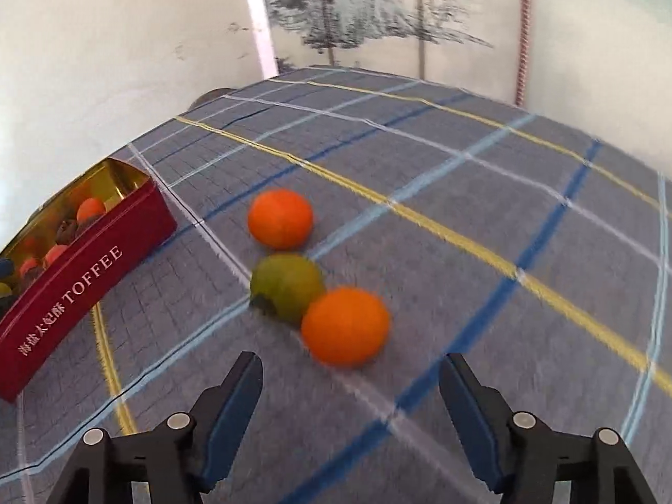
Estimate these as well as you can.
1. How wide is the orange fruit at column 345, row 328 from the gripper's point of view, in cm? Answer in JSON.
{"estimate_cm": 3.8}
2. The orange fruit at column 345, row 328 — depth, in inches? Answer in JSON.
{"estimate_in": 5.0}
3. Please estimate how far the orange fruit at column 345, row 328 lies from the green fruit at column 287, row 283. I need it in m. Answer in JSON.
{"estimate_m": 0.035}
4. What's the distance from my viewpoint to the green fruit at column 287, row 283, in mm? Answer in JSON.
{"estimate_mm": 144}
